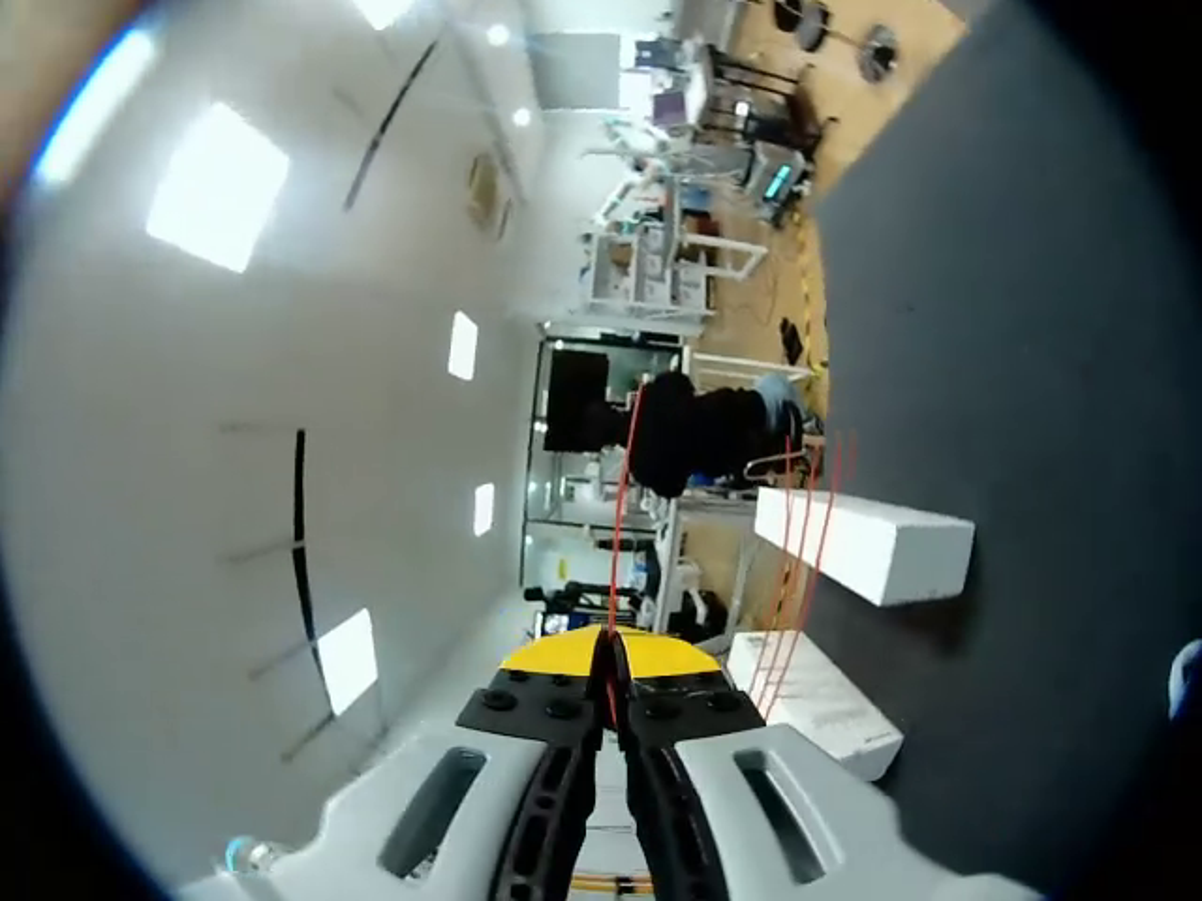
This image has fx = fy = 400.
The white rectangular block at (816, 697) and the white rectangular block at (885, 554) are 21.9 cm apart.
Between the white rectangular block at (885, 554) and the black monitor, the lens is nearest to the white rectangular block.
